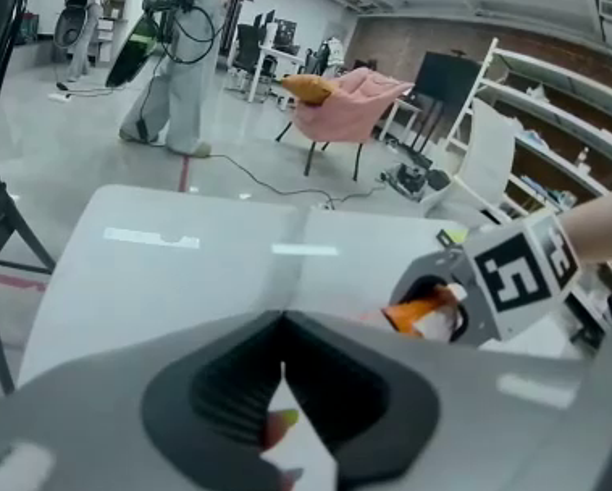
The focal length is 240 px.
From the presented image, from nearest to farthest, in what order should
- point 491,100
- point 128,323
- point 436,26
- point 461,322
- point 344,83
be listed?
point 128,323, point 461,322, point 344,83, point 491,100, point 436,26

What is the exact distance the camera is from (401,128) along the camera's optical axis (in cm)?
401.4

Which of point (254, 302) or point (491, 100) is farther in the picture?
point (491, 100)

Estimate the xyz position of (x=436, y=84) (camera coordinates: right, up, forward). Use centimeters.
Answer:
(211.8, 234.9, 304.5)

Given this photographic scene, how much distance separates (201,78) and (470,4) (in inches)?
172.91

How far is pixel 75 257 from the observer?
0.708ft

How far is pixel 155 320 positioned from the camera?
0.735 ft

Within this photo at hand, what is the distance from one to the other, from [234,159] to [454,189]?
1259 mm

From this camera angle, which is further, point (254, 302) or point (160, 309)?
point (254, 302)

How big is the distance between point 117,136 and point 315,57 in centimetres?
289.7

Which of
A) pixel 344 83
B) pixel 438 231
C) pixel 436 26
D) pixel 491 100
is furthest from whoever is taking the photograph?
pixel 436 26

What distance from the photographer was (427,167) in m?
3.424

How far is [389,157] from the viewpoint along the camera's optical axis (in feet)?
10.227

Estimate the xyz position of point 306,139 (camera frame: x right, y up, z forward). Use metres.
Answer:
(0.016, 1.069, 2.322)

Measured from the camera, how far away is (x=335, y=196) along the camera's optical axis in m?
1.590

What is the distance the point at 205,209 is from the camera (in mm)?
371

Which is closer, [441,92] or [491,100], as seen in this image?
[491,100]

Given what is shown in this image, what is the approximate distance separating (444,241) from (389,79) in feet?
5.461

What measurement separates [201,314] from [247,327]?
0.611ft

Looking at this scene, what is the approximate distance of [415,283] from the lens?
27.4 centimetres

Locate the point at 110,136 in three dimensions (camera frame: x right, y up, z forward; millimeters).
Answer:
(-1220, 627, 1126)

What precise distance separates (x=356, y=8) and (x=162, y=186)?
586.2cm

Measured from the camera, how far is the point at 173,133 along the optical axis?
1135 millimetres
